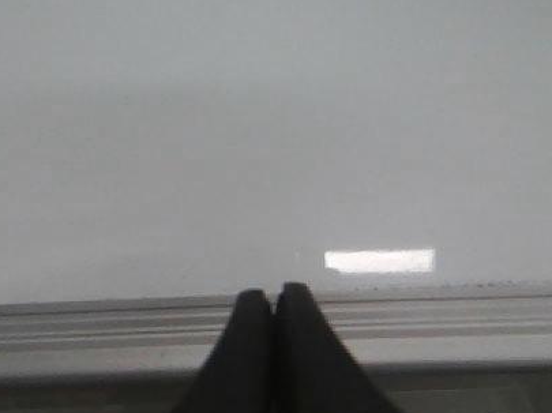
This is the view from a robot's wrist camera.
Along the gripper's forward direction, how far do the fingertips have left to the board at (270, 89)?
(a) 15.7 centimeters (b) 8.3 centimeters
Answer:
(b) 8.3 centimeters
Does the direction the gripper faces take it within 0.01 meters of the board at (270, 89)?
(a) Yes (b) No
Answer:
(b) No
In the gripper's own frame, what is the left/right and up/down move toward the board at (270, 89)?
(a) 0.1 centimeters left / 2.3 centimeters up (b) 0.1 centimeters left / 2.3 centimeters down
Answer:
(a) 0.1 centimeters left / 2.3 centimeters up
